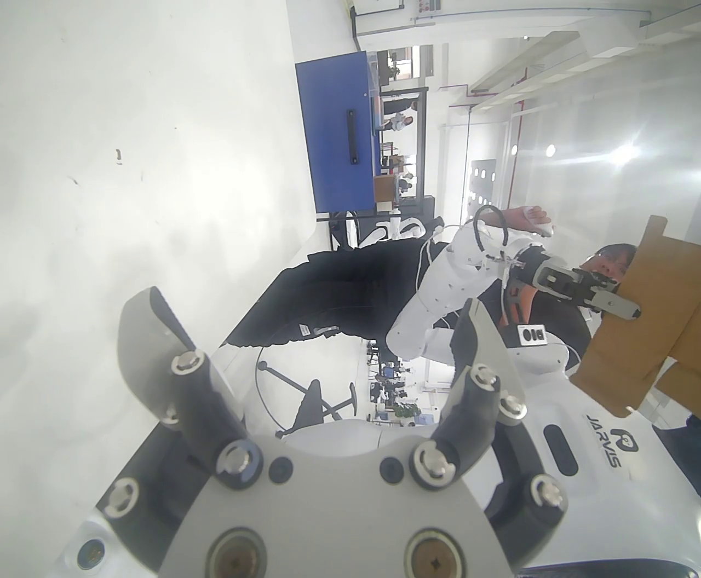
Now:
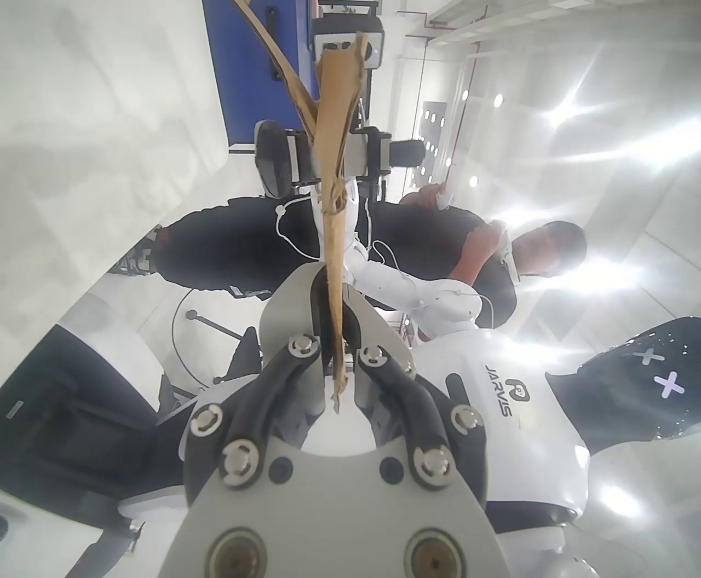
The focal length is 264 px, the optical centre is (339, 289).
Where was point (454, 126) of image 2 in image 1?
[506, 179]
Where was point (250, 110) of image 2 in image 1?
[330, 188]
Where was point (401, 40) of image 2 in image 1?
[445, 111]
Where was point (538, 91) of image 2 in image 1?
[592, 136]
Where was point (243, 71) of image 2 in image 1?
[327, 160]
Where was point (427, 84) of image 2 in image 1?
[475, 145]
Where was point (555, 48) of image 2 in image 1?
[603, 95]
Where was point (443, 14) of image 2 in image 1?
[483, 83]
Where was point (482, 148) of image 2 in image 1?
[539, 196]
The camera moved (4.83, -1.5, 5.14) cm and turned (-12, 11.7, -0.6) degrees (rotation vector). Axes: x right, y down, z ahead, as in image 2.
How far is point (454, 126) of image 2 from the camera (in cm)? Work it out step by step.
Match in image 1: (506, 179)
Lens distortion: small
Corrected for the turn = (506, 179) rotated by (12, -11.7, 0.6) degrees = (453, 125)
Shift in x = 453 - 454 = -1 px, too small to triangulate
Depth by eye: about 639.5 cm
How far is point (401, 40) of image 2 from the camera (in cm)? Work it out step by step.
Match in image 1: (445, 111)
Lens distortion: too large to triangulate
Depth by eye: about 552.0 cm
